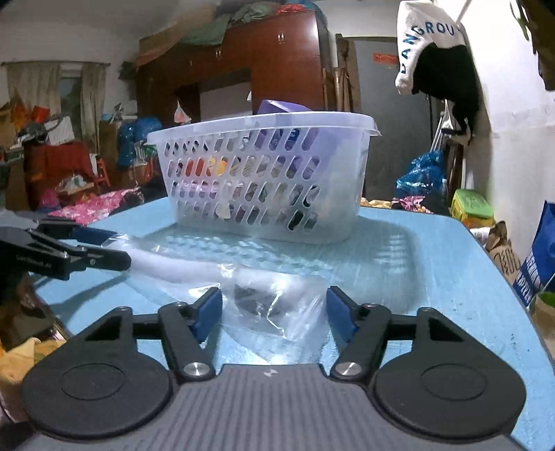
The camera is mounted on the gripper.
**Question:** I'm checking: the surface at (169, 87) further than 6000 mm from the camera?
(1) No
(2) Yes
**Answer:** (1)

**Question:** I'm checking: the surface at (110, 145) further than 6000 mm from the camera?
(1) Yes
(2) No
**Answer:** (2)

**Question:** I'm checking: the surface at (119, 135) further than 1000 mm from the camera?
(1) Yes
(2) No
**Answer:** (1)

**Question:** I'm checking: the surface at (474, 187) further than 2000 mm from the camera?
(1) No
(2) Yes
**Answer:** (1)

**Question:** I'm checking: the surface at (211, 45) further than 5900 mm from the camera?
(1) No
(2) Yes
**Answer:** (1)

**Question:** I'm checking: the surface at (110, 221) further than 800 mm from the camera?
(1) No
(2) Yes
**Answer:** (1)

